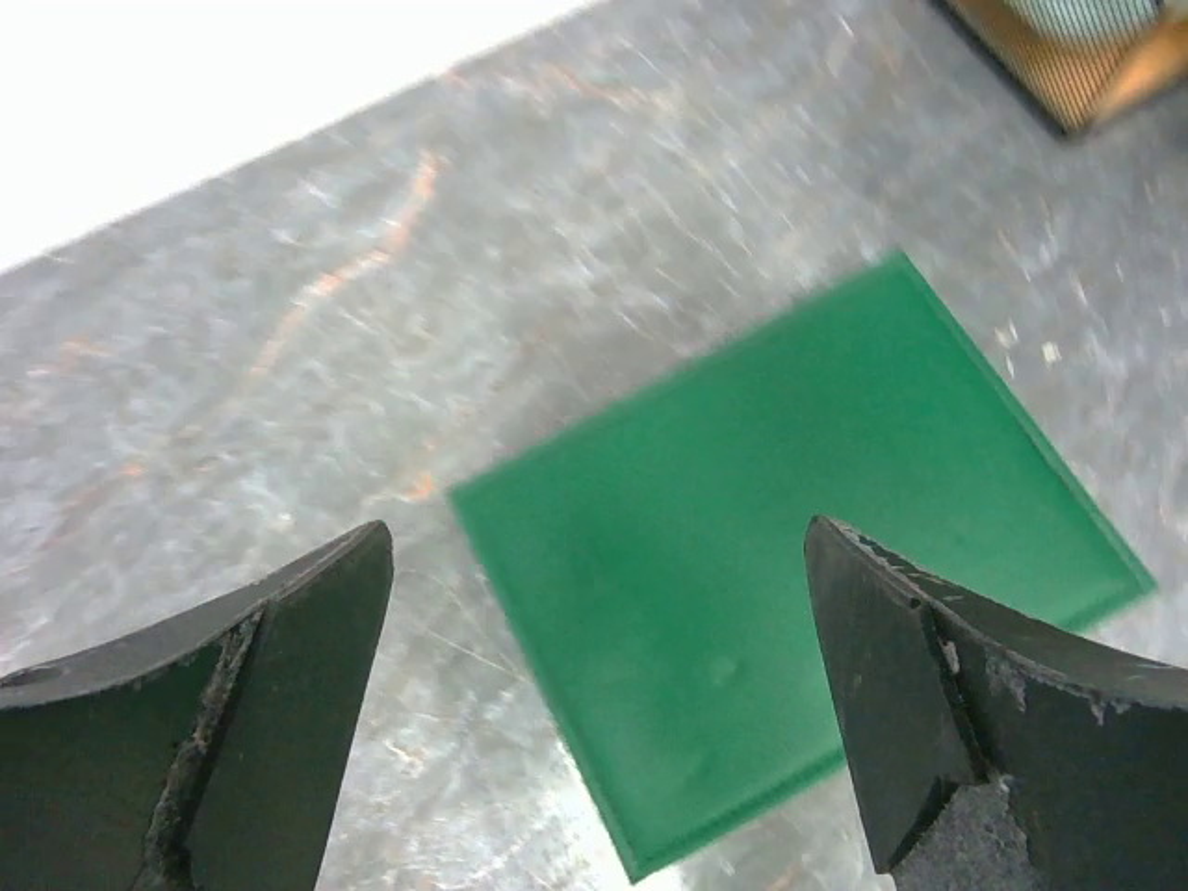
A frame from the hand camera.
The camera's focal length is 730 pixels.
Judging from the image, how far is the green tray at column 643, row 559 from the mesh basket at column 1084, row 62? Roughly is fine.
38 centimetres.
